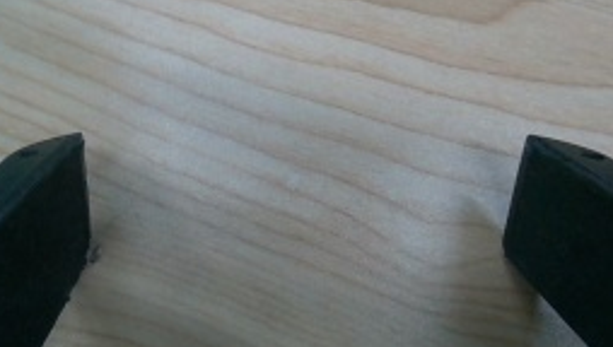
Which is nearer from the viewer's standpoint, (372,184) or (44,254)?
(44,254)

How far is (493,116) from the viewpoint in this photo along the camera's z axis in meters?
0.12

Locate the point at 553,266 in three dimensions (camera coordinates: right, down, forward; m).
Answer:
(0.037, 0.014, 0.085)

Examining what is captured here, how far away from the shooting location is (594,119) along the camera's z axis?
0.12 m

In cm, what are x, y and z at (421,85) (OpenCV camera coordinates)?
(2.6, -2.0, 12.3)

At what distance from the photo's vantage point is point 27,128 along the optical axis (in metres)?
0.11

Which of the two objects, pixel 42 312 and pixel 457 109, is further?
pixel 457 109

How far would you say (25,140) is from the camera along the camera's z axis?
4.25 inches

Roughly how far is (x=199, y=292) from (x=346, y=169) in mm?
39

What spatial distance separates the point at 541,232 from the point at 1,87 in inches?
4.45

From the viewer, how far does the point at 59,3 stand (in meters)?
0.12

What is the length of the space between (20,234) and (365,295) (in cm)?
6.3

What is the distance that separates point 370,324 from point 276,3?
3.08 inches

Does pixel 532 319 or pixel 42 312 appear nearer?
pixel 42 312

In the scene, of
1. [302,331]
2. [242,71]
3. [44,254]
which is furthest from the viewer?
[242,71]

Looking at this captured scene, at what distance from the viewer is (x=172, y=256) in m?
0.10

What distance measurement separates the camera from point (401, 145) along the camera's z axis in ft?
0.38

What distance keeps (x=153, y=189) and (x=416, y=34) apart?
7.2cm

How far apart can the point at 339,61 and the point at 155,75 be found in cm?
4.3

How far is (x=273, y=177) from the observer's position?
4.33 inches

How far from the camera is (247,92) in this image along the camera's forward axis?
118mm

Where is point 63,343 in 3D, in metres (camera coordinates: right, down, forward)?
(-0.044, 0.031, 0.093)

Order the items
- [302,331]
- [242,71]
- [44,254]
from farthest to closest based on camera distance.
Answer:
1. [242,71]
2. [302,331]
3. [44,254]
